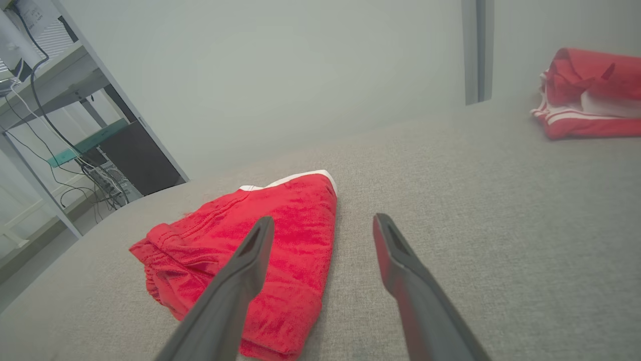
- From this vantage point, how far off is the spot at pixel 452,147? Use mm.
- 284 millimetres
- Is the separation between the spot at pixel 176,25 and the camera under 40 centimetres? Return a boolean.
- False
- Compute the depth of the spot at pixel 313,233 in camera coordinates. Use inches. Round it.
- 8 inches
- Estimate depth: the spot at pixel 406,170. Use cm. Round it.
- 28 centimetres
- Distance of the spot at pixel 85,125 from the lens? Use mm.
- 1597 millimetres
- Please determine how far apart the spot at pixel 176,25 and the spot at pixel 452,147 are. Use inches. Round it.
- 28 inches
